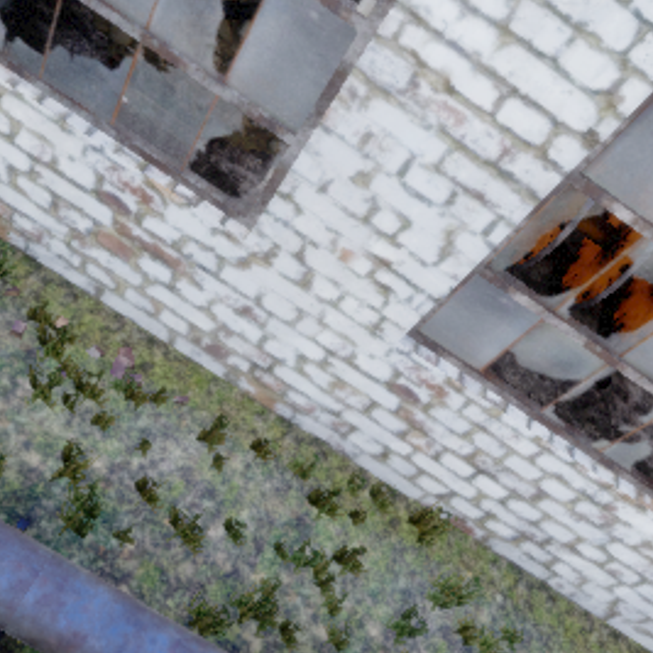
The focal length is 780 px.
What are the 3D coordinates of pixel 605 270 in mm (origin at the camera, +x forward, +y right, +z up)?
(9932, 3446, 669)

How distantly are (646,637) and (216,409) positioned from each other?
5370 millimetres

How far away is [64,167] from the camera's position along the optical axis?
6816mm

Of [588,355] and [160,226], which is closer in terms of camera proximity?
[160,226]

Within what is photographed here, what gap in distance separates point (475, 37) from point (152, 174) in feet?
9.62

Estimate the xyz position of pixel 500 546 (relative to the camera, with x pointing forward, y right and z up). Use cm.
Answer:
(840, 185, -239)

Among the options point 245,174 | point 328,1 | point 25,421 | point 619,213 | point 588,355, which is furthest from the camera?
point 588,355

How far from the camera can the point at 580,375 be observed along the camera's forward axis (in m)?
10.3

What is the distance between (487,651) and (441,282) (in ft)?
12.6

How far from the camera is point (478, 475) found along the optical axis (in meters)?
7.75

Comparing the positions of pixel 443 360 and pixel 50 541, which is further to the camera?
pixel 443 360

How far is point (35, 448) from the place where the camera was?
6.66m

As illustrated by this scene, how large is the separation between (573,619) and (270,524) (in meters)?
3.66

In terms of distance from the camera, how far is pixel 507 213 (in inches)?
227

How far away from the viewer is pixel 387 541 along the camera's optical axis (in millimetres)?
7890

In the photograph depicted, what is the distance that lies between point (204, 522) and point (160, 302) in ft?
7.06

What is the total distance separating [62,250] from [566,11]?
4.97m

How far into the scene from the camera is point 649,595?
26.7 ft

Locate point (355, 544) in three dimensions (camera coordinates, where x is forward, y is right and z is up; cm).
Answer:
(769, 28, -218)

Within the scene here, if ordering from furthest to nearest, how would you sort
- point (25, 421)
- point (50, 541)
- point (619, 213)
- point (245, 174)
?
point (245, 174)
point (25, 421)
point (50, 541)
point (619, 213)

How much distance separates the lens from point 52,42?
29.8 feet

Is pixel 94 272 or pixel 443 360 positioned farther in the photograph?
pixel 94 272

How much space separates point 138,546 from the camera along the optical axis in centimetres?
661
